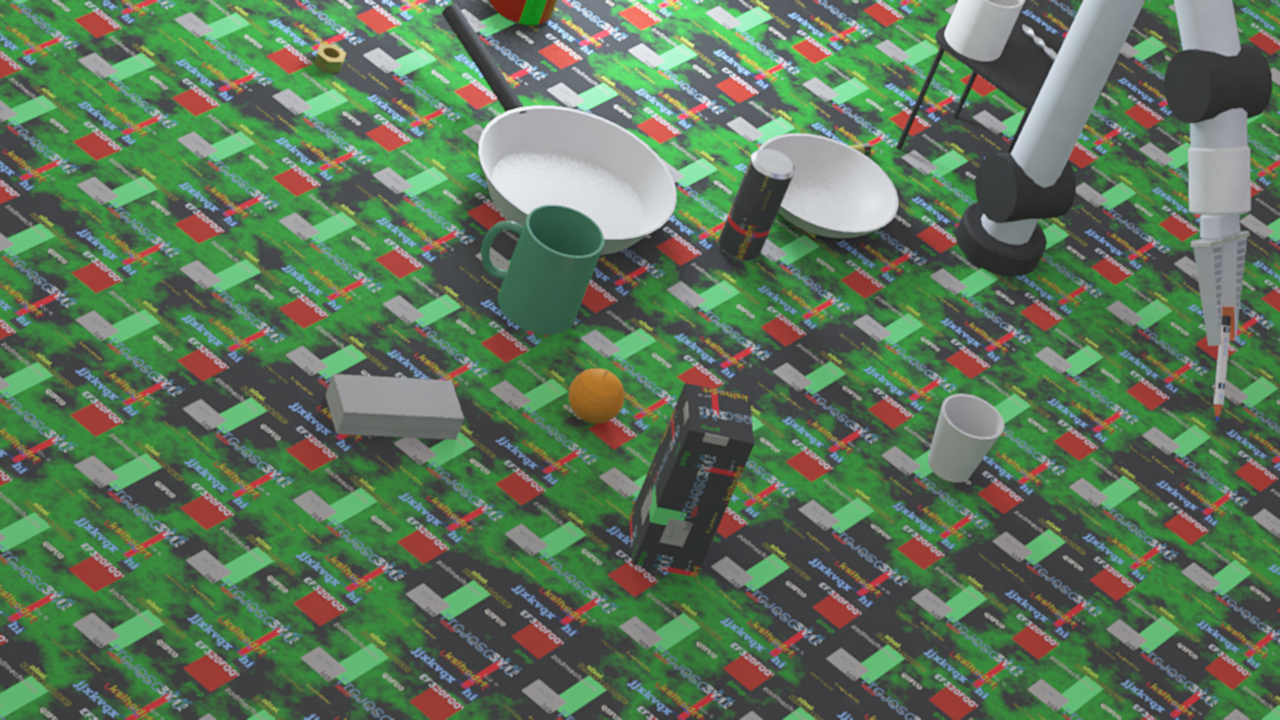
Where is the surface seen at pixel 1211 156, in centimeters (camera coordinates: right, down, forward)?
(64.0, -22.8, 454.2)

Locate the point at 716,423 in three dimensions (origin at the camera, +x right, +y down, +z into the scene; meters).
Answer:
(0.079, 0.066, 4.199)

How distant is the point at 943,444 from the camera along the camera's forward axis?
4.542 meters

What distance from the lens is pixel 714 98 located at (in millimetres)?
5000

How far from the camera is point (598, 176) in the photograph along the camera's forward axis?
479.6cm

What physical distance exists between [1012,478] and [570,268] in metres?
0.566

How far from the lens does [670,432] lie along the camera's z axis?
425.1 centimetres

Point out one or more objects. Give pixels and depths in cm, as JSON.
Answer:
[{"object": "cup", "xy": [963, 436], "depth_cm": 451.7}, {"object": "bowl", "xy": [833, 187], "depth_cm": 492.3}]

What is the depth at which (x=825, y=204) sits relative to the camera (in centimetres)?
489.5

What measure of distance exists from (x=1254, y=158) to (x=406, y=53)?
45.55 inches

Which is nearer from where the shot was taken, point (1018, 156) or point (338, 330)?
point (338, 330)

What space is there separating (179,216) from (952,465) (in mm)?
907

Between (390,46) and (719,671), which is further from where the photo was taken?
(390,46)

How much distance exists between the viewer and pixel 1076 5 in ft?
17.801

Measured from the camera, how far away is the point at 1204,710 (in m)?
4.404

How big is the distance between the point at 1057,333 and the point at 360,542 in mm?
1048

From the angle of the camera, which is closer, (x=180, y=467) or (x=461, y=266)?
(x=180, y=467)

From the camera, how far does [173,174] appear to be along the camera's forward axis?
455.9 cm
